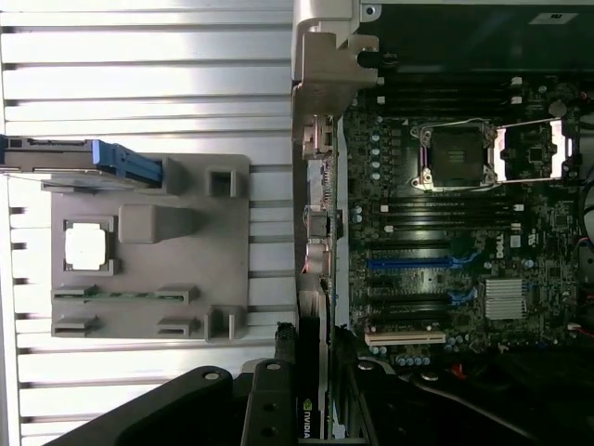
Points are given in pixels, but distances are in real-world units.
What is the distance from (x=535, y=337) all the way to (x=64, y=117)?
1.933 ft

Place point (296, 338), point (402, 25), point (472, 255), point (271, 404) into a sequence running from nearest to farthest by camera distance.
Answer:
point (271, 404), point (296, 338), point (402, 25), point (472, 255)

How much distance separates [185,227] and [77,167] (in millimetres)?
134

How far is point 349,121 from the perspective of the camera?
1.301 feet

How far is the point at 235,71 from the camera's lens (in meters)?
0.410

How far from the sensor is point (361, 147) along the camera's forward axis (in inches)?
15.59

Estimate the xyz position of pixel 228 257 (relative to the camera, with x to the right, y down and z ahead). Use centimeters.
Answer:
(-7.6, 3.4, 41.0)

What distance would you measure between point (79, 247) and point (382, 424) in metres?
0.399

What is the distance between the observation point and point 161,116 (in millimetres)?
409

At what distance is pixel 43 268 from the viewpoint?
0.410m

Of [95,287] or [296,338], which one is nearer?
[296,338]

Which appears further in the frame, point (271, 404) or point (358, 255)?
point (358, 255)

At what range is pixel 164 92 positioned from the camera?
0.408 meters

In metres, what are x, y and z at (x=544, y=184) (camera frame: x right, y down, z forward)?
(0.278, -0.048, 0.406)

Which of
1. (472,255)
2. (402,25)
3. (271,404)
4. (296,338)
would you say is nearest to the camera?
(271,404)

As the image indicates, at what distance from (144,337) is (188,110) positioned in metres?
0.260

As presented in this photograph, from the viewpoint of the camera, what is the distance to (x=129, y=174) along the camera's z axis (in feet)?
0.997

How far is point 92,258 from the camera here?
0.388 meters

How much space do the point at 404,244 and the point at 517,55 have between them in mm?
219

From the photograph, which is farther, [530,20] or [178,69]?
[178,69]

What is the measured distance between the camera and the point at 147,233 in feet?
0.876

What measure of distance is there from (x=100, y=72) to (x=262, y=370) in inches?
16.77

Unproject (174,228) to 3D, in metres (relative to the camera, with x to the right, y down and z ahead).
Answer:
(-0.111, 0.001, 0.332)
